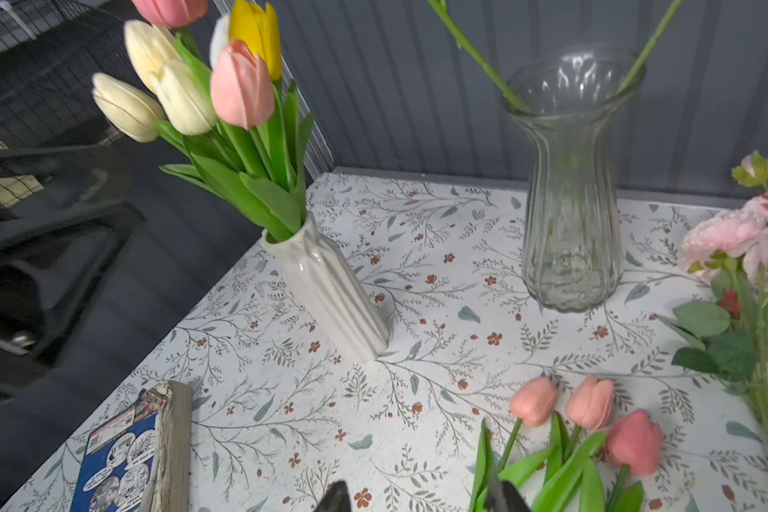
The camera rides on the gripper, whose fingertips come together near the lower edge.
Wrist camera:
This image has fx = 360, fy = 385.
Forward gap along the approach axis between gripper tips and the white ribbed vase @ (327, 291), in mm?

about 250 mm

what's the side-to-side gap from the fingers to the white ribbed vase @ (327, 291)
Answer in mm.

97 mm to the left

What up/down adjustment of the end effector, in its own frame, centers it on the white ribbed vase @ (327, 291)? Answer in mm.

65 mm down

